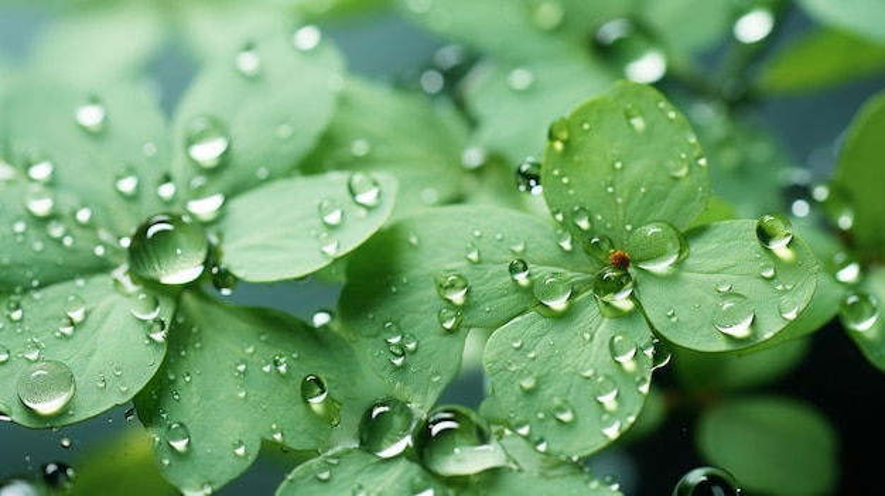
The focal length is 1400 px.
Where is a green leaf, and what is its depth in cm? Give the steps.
Position in the image: (455, 266)
Edge pixels: (359, 342), (549, 226)
Size in pixels = √((549 − 359)² + (342 − 226)²) = 223 px
Physical size ≈ 1.1 cm
Distance = focal length × physical size ÷ size in pixels = 1400 × 1.1 ÷ 223 = 6.9 cm
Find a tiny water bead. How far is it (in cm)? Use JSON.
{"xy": [455, 443], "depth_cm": 6.8}
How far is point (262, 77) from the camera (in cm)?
8.4
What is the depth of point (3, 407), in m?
0.068
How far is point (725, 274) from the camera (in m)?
0.068
